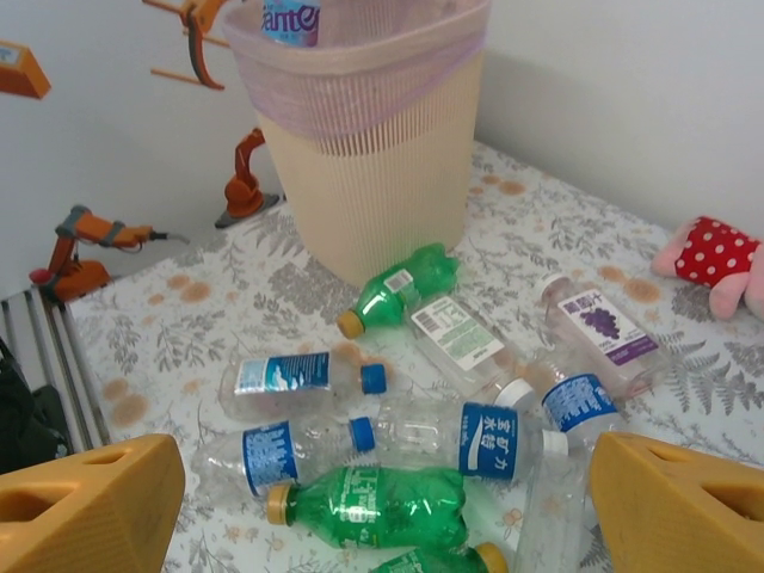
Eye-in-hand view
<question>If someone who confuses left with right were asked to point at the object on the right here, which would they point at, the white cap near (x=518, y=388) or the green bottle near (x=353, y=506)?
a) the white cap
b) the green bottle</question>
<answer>b)</answer>
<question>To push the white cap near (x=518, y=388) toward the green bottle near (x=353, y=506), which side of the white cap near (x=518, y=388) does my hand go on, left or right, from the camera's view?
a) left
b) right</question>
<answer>b)</answer>
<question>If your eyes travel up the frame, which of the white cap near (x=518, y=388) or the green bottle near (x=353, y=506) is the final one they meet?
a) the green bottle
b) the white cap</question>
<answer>b)</answer>
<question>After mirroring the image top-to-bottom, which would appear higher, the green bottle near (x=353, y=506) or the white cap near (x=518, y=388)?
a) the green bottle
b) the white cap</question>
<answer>a)</answer>
